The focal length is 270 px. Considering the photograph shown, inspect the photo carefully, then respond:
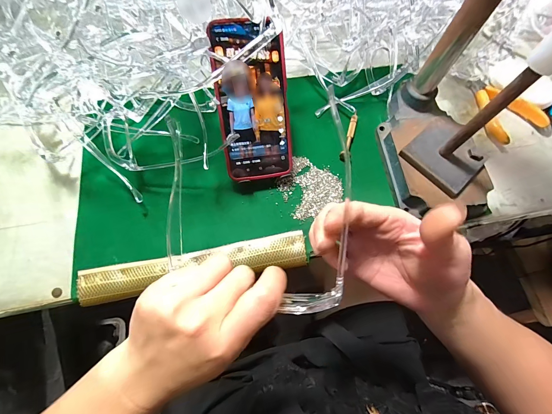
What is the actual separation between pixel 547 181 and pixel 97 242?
1.944 ft

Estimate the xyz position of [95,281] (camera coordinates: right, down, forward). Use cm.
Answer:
(-20.0, 8.3, 29.6)

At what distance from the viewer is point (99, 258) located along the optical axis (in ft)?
1.00

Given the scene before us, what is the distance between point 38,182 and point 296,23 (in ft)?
1.33

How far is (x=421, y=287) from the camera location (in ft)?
0.72

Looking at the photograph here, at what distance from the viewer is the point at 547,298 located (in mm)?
622

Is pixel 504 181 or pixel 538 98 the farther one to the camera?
pixel 538 98

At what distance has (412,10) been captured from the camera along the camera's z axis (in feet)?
1.17

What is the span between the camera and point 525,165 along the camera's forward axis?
379 mm

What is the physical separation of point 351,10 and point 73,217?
0.45 metres

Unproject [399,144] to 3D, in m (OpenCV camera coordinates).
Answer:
(0.157, -0.080, 0.338)

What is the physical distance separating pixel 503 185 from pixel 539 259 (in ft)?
1.51

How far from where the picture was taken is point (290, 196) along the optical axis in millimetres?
345

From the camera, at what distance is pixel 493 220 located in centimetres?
34.8

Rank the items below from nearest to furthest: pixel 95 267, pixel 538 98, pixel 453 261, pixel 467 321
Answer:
pixel 453 261 → pixel 467 321 → pixel 95 267 → pixel 538 98

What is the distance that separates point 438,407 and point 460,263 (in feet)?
0.39

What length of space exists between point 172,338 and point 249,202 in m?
0.20

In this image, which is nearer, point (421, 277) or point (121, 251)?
point (421, 277)

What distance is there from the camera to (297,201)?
0.34m

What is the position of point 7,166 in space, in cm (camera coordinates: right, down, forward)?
(-35.2, -5.3, 34.9)

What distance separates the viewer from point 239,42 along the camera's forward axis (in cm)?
28.4

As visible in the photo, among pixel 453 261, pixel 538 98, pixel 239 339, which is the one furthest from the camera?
pixel 538 98

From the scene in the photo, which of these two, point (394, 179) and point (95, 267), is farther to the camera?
point (394, 179)
